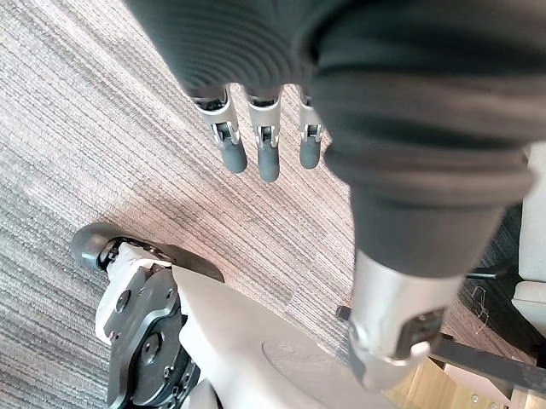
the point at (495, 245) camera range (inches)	27.8
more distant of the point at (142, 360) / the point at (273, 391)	point at (142, 360)
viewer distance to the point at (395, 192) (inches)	2.1
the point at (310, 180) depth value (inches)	19.8
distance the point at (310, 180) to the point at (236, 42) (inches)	17.5
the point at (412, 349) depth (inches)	2.6
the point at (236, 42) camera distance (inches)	2.5
